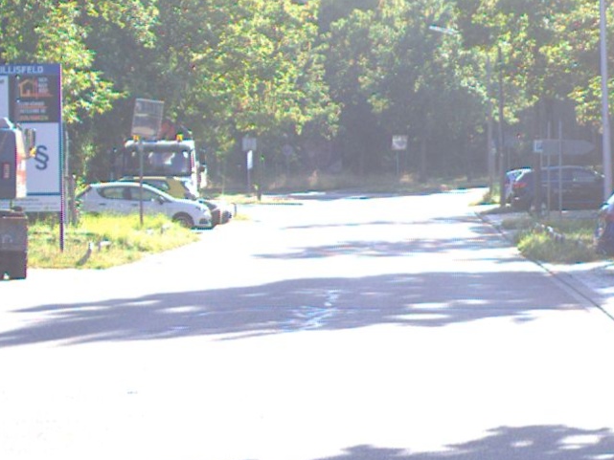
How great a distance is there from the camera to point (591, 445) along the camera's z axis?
18.8m

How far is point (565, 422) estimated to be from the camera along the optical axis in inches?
807

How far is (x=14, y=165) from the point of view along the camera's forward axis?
50875 millimetres

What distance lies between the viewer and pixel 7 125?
168 feet

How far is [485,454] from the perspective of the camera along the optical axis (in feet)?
59.3

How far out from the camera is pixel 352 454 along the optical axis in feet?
59.1
